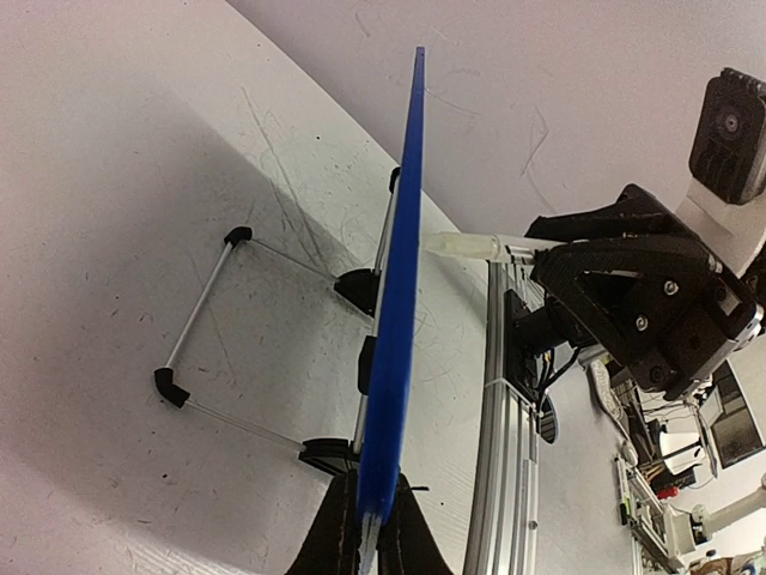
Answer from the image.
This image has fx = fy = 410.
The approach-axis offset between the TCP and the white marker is sixty-three millimetres.
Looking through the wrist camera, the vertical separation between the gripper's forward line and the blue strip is fifty-one millimetres up.
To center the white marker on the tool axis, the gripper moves forty millimetres right and thirty-nine millimetres up.
